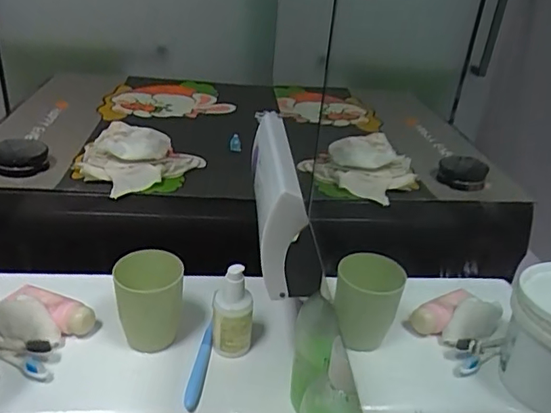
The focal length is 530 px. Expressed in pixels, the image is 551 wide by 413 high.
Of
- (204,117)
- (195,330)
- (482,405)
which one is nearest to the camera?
(482,405)

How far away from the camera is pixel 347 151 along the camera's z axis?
849mm

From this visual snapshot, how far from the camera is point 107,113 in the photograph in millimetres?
1079

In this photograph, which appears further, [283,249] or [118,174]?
[118,174]

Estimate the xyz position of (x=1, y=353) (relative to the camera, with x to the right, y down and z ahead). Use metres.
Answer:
(-0.306, 0.163, 0.585)

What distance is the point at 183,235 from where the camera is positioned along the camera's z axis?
812 millimetres

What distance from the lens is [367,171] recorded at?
850 mm

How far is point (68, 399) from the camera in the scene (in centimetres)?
56.2

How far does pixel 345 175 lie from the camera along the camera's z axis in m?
0.85

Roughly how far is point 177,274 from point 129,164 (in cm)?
27.8

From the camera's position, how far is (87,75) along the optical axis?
4.173 ft

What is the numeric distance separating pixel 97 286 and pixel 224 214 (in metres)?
0.20

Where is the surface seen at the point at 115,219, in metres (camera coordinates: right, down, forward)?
(-0.242, 0.019, 0.794)

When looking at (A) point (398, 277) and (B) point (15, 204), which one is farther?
(B) point (15, 204)

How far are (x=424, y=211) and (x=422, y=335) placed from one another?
22.3 cm

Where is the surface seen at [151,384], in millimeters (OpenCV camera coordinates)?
(-139, 200, 593)

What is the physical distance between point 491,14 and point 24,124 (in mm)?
1351

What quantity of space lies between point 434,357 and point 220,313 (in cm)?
27.6

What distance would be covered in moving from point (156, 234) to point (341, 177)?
307mm

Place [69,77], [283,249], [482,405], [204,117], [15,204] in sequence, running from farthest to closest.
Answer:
[69,77] → [204,117] → [15,204] → [482,405] → [283,249]

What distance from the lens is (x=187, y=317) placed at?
676 mm

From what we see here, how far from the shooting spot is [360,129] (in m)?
1.12
